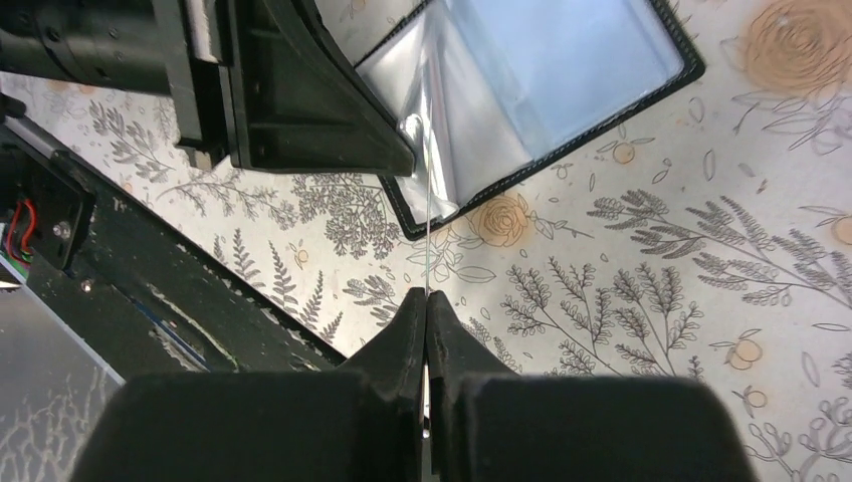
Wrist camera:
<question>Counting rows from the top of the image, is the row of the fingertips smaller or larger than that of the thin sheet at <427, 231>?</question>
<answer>larger</answer>
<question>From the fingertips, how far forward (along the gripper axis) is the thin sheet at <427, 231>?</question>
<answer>approximately 0.076 m</answer>
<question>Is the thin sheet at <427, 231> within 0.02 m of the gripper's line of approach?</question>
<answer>no</answer>
